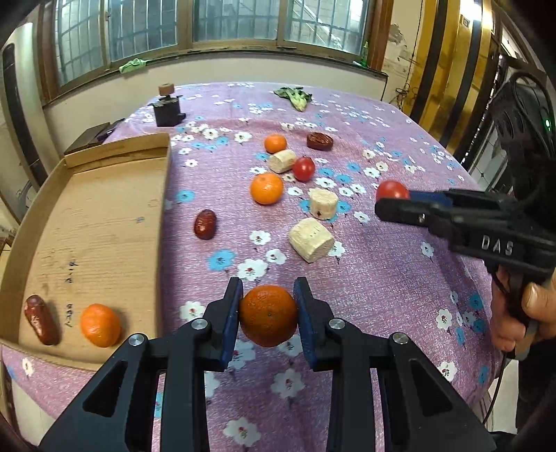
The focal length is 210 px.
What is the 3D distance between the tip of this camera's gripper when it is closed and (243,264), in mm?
59

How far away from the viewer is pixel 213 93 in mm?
535

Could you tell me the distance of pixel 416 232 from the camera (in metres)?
0.226

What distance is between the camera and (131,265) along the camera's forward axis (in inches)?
6.57

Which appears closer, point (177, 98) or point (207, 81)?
point (177, 98)

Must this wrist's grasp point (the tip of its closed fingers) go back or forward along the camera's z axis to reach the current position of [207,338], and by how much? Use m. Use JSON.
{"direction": "back", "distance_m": 0.058}

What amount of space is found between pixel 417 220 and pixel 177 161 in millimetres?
302

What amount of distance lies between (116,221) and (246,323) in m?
0.194

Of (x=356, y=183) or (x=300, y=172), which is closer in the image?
(x=300, y=172)

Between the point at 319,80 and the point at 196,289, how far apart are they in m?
1.460

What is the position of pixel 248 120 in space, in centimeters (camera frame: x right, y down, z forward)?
(-3.4, -19.5, 35.4)

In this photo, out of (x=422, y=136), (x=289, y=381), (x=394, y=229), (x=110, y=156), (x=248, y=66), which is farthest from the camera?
(x=248, y=66)

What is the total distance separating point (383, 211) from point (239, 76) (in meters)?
1.369

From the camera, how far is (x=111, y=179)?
24.2 centimetres

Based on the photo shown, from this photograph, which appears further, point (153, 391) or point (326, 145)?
point (326, 145)

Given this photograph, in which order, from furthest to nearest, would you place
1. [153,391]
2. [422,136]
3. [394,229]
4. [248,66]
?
[248,66] → [422,136] → [394,229] → [153,391]

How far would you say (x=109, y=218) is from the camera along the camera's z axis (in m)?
0.197

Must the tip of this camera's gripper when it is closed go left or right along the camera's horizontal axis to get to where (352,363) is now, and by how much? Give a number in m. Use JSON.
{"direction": "right", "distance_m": 0.028}

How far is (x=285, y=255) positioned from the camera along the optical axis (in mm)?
192

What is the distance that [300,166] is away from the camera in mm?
254

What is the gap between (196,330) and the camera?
7.3cm

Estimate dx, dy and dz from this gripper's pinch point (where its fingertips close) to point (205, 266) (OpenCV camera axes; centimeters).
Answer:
(-5.4, -0.1, 5.1)

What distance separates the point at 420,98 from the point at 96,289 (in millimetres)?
1837

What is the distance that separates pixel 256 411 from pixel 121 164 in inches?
13.88

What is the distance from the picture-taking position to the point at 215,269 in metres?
0.180

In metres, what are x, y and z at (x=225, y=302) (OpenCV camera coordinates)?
(-0.020, 0.035, 0.096)

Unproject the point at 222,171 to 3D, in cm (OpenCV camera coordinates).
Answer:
(-6.0, -7.5, 27.4)
